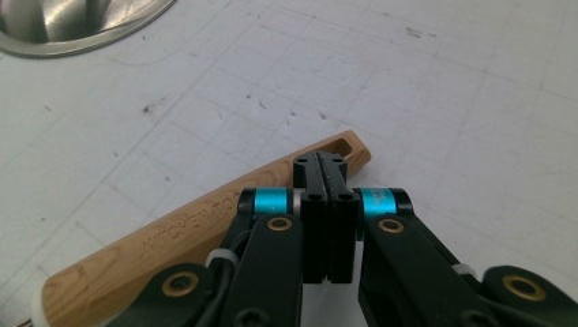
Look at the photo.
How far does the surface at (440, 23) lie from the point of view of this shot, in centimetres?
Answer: 16 cm
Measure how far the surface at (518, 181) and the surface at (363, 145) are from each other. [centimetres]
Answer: 6 cm
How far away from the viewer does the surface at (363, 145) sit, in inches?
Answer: 5 in
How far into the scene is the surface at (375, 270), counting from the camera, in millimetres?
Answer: 62 mm
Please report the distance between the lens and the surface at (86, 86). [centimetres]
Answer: 16 cm
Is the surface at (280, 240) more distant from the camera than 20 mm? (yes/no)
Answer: yes
